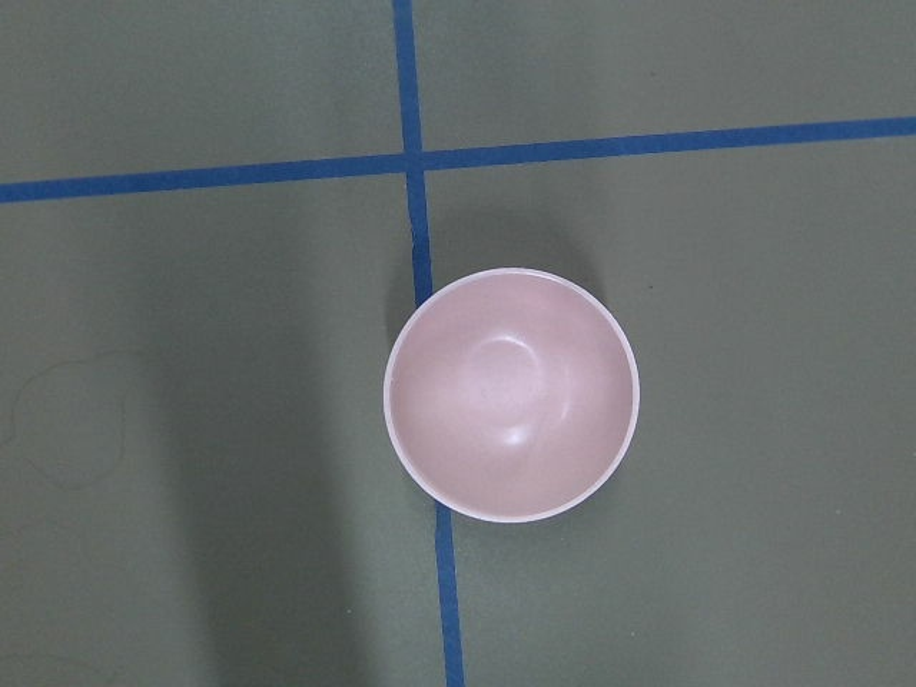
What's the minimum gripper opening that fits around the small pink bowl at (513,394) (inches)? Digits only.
4.8
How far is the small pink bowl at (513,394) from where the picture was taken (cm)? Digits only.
36.5
